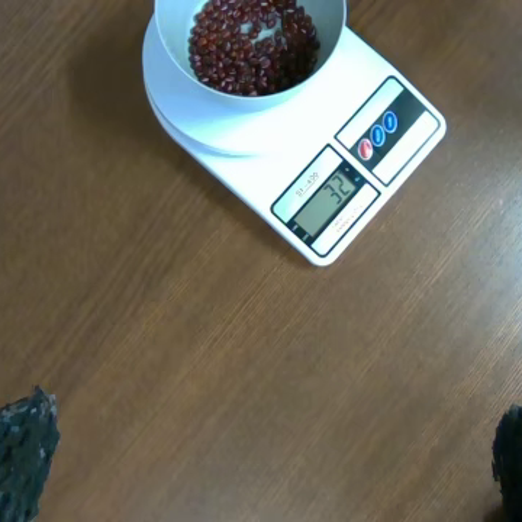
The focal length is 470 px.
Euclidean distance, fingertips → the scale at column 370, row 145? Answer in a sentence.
The straight-line distance between the gripper tips and the scale at column 370, row 145 is 297 mm.
